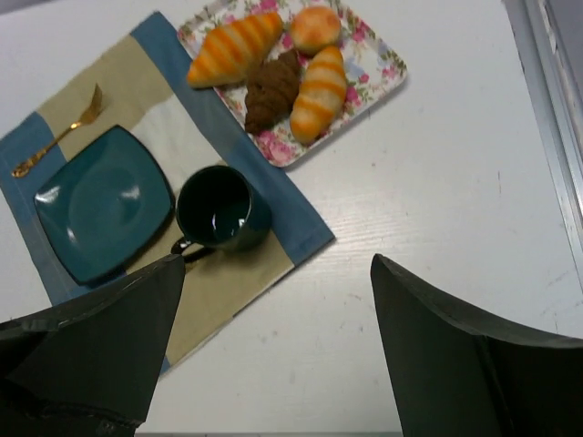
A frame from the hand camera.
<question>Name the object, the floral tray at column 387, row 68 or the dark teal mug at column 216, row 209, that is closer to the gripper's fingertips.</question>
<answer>the dark teal mug</answer>
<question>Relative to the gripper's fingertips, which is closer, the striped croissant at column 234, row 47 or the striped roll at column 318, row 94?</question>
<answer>the striped roll</answer>
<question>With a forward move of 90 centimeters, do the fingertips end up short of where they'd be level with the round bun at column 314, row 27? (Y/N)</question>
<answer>N</answer>
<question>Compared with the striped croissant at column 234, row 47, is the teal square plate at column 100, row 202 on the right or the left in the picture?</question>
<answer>left</answer>
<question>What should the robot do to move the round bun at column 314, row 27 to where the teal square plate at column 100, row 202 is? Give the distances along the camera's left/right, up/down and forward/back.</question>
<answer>left by 29.7 centimeters, down by 22.4 centimeters, forward by 3.7 centimeters</answer>
